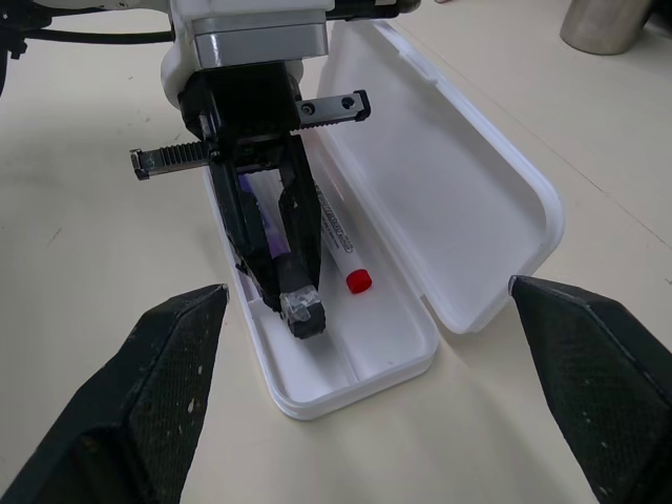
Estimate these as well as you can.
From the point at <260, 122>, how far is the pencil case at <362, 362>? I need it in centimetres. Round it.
13
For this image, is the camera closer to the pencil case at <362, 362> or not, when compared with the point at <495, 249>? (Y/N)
N
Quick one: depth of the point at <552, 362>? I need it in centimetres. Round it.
8
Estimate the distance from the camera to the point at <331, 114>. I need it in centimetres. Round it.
19
